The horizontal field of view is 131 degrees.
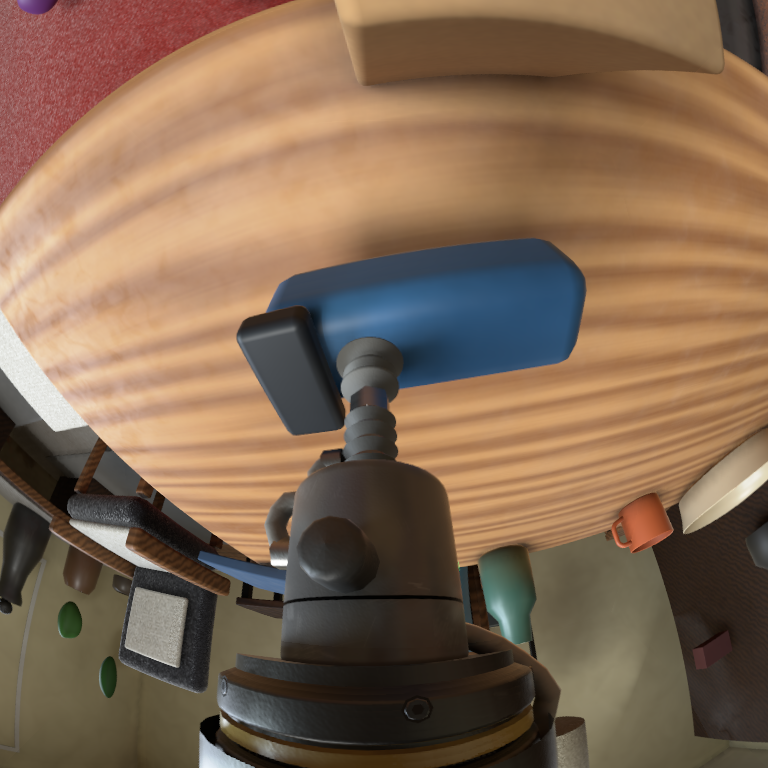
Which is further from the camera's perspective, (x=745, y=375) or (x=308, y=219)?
(x=745, y=375)

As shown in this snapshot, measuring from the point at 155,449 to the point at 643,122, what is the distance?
23.06 inches

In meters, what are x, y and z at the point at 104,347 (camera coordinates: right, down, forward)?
(-0.270, -0.035, 0.245)

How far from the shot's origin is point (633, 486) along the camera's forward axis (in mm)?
504

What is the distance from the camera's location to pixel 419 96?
0.140 metres

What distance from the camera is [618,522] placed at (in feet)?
1.849

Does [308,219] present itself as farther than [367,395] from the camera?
Yes

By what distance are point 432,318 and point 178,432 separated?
34.3 centimetres

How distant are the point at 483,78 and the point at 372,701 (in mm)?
245

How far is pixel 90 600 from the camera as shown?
198.9cm

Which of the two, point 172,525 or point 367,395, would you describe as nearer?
point 367,395

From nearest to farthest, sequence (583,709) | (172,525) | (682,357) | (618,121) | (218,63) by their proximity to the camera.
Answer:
(218,63) → (618,121) → (682,357) → (172,525) → (583,709)

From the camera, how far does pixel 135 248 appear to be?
188 mm

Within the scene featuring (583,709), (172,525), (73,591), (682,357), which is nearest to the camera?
(682,357)

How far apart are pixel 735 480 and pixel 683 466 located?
18.0 cm

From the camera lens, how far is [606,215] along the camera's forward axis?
18.5 cm

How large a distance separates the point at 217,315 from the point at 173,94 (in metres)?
0.168

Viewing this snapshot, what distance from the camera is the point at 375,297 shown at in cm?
11.1

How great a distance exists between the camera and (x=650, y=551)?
232.3 centimetres

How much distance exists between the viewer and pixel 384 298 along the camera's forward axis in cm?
11.1

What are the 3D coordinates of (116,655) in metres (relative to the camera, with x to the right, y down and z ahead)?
(-2.905, 2.948, 1.941)

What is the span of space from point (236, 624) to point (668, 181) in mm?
4047

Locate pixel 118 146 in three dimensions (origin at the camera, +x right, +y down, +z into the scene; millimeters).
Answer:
(-177, -158, 134)
